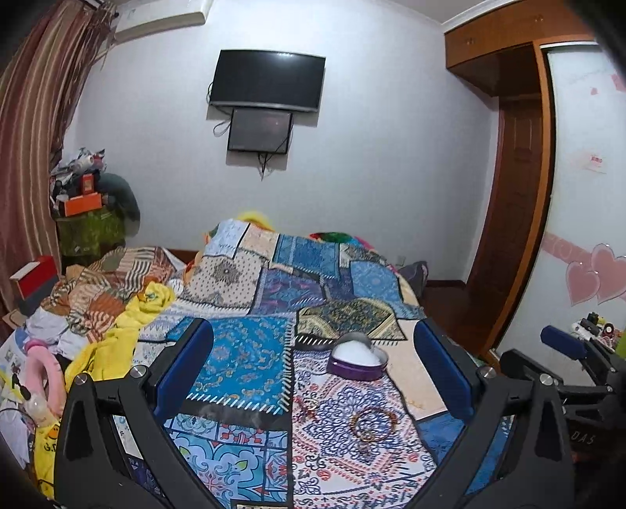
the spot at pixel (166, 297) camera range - 619 millimetres
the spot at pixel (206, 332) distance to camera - 99 millimetres
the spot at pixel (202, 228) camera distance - 1582 millimetres
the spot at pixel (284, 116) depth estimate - 1357 millimetres
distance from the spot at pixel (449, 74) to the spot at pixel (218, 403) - 2501 millimetres
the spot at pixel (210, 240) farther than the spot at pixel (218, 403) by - 560 millimetres
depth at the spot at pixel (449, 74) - 1426 millimetres
